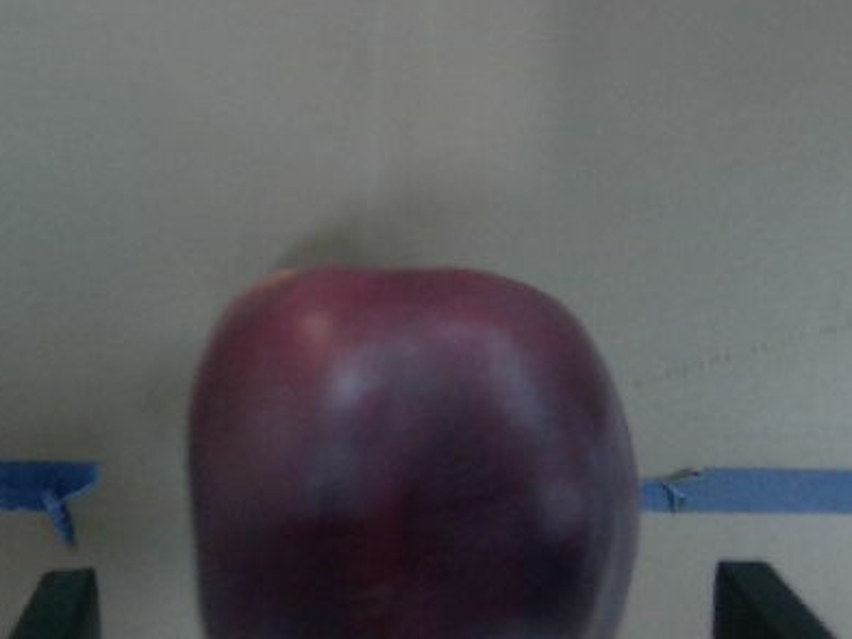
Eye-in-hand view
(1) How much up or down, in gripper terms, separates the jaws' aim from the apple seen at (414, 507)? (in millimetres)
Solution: 7 millimetres up.
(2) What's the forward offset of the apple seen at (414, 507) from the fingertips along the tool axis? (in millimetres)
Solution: 16 millimetres.
